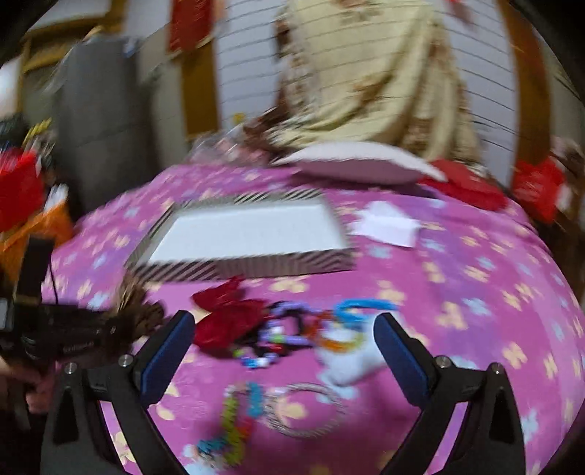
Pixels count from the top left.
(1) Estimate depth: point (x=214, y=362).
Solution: Roughly 0.186 metres
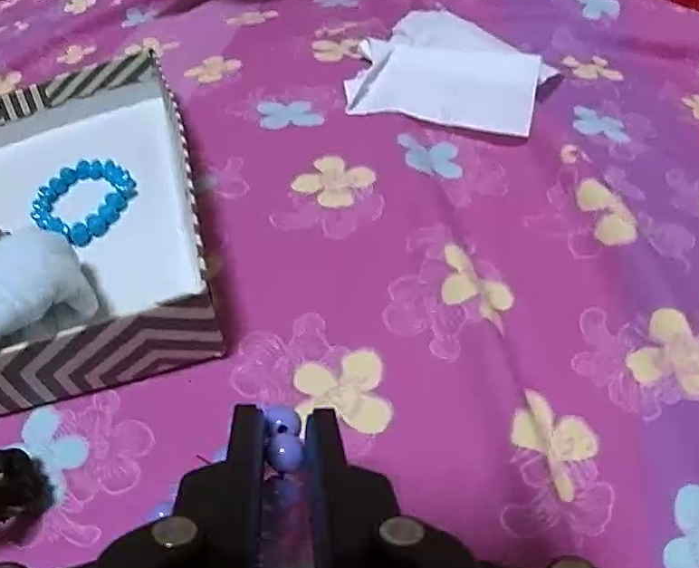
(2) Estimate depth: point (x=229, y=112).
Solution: Roughly 0.328 metres
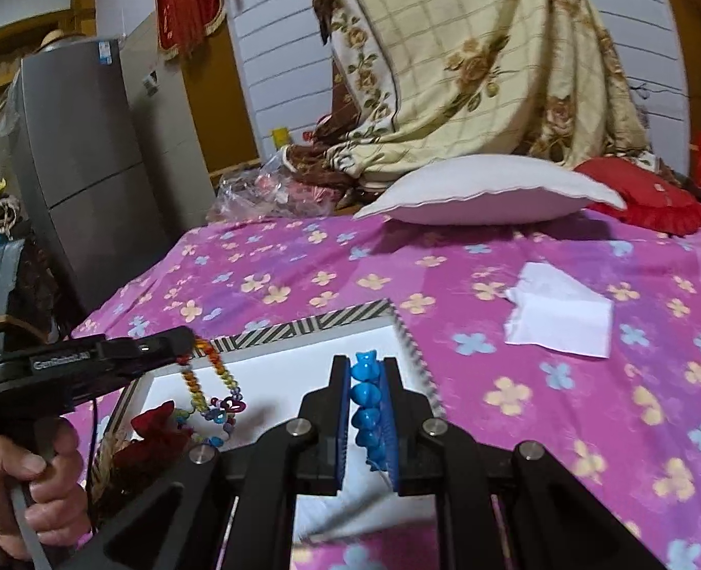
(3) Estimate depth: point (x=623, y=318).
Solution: Roughly 0.257 metres
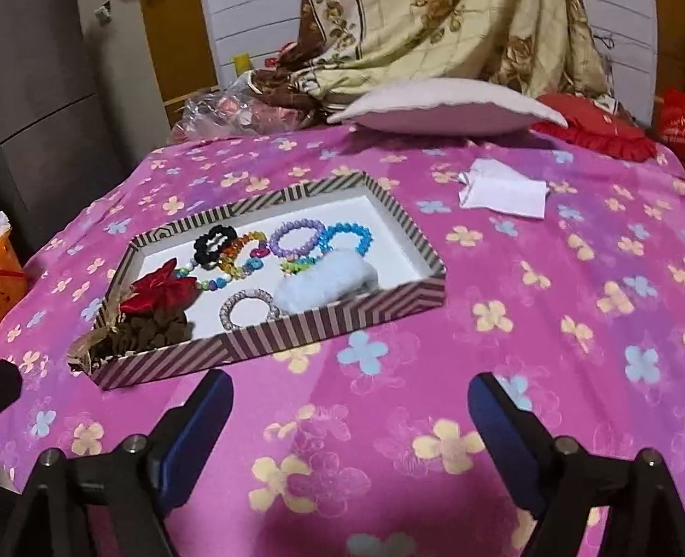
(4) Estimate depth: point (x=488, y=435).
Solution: Roughly 0.088 metres
